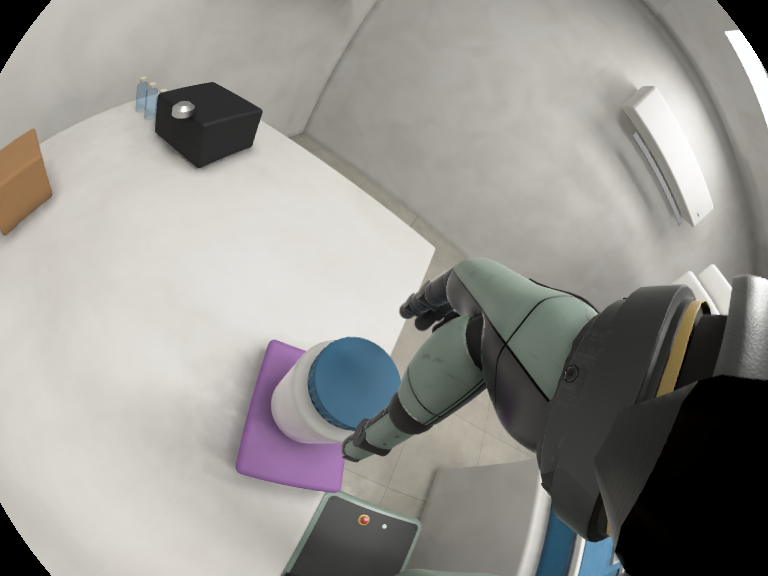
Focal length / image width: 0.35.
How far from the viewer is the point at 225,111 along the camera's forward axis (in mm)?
498

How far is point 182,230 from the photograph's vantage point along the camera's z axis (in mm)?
440

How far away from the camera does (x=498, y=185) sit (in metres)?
2.049

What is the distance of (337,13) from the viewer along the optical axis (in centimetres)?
117.9

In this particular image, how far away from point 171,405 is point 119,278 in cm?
25.9

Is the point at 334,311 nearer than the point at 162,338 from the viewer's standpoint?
No

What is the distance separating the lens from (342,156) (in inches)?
94.37

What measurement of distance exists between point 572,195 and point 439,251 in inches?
53.62

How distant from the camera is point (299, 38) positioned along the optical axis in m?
1.181

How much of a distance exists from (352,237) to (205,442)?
584mm

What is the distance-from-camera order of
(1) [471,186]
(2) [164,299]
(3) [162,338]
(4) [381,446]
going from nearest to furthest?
(4) [381,446] < (3) [162,338] < (2) [164,299] < (1) [471,186]

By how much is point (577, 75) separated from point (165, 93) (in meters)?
2.481

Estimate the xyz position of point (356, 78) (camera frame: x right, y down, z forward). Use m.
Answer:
(-0.244, -1.862, 1.836)

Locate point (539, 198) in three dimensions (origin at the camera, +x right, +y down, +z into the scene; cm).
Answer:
(136.4, -78.5, 196.0)

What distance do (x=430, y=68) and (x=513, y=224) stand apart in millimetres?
1565

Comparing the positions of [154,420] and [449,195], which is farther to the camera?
[449,195]

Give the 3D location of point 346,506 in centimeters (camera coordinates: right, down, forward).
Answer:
(-13.6, 79.5, 72.9)

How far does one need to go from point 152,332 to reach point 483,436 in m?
1.879

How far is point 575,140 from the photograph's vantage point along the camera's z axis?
151.6cm

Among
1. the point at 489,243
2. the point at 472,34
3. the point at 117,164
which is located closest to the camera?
the point at 117,164

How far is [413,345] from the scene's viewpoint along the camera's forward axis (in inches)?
65.23

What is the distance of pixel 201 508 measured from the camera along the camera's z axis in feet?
0.744

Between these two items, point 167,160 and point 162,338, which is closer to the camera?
point 162,338
